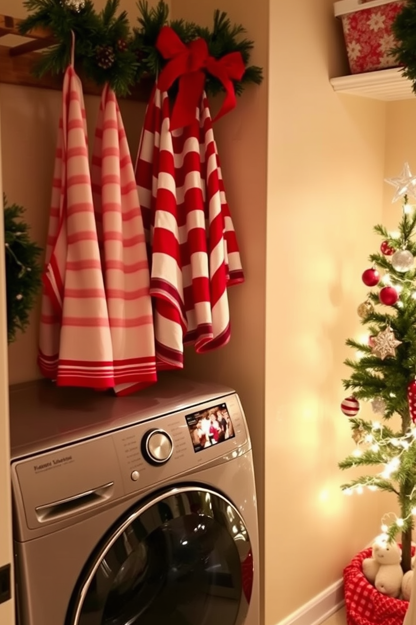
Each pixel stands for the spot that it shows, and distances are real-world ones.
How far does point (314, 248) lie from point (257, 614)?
3.45 ft

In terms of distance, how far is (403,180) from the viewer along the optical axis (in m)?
1.96

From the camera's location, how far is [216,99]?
1.95 meters

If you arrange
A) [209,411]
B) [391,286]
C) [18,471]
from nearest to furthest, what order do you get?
[18,471], [209,411], [391,286]

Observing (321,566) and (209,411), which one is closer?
(209,411)

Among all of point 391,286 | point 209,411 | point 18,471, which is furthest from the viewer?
point 391,286

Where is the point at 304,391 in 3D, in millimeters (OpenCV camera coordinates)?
(300, 244, 2064)

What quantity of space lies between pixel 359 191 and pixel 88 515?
1385 mm

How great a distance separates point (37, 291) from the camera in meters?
1.36

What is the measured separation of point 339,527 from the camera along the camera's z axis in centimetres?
229

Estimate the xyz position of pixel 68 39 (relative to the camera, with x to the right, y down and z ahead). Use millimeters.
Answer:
(-331, -645, 1568)

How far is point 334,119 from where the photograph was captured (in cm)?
205

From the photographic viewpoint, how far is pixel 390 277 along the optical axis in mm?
2014

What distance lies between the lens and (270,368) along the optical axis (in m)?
1.92

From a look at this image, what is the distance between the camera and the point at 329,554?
2262 millimetres

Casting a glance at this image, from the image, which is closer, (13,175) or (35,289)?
(35,289)

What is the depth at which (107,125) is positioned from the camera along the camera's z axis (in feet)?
5.51

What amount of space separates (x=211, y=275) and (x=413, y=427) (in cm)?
81

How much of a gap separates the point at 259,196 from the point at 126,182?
39 centimetres

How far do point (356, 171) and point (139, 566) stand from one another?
4.54 feet

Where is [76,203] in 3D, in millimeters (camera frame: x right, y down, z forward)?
(-315, -260, 1592)

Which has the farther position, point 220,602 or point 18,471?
point 220,602

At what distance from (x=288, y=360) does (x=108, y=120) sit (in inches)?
33.6
